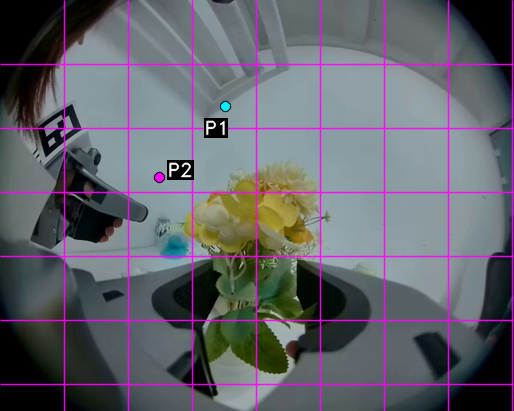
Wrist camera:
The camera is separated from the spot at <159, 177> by 50.8 cm.
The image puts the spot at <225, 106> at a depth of 65.9 cm.
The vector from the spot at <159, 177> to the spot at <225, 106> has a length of 59.2 cm.
